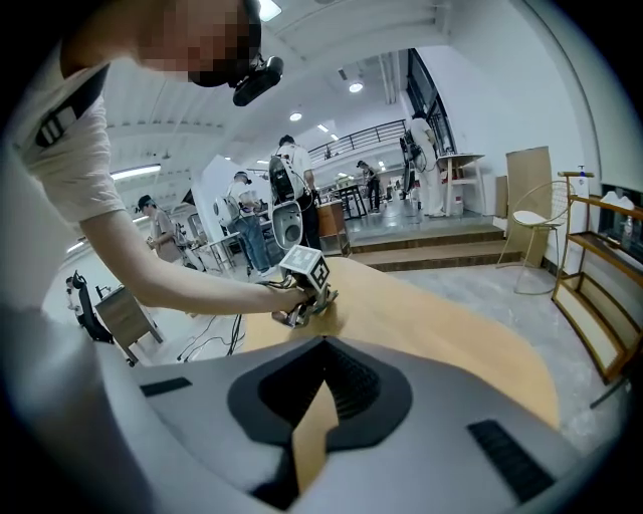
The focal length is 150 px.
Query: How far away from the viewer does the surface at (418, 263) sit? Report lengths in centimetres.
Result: 126.7
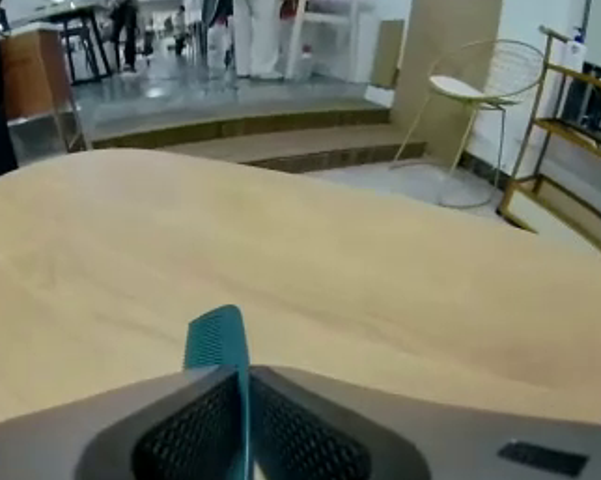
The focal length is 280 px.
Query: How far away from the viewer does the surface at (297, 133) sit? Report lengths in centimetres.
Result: 149.4
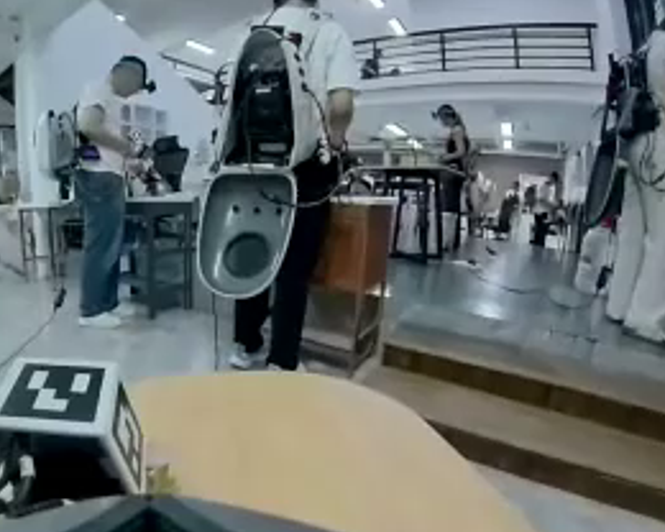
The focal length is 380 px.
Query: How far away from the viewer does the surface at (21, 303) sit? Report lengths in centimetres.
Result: 219.6
